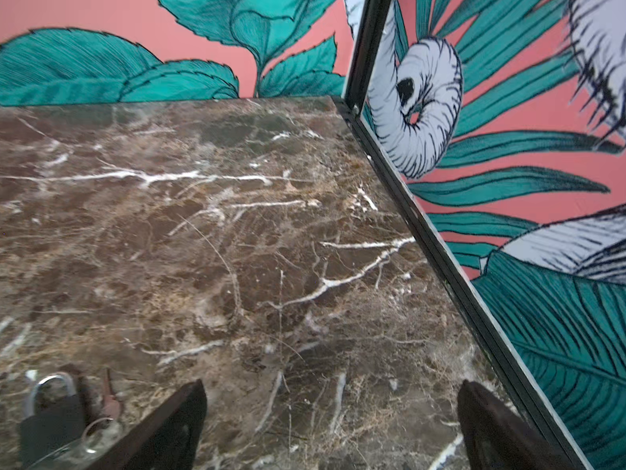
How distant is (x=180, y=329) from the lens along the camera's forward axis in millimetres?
231

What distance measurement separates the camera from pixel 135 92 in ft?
1.375

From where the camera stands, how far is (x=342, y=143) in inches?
15.81

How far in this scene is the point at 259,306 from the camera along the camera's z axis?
249mm

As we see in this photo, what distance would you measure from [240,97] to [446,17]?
29.8 centimetres

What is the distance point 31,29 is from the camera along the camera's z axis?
345mm

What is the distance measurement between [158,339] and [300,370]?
0.119m

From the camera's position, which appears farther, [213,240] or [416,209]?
[416,209]

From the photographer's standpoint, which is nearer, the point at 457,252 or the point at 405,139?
the point at 457,252

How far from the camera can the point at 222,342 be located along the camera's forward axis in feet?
0.750

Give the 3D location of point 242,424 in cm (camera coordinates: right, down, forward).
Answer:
(-5.2, 13.2, 19.8)

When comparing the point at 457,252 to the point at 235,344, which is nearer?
the point at 235,344

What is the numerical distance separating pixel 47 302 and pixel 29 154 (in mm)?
185

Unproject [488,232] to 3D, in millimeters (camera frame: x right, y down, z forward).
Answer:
(208, -3, 303)

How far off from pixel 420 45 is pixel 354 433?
0.429 metres

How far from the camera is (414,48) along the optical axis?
0.371 meters

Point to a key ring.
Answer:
(95, 428)

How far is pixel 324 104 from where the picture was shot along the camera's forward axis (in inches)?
17.87
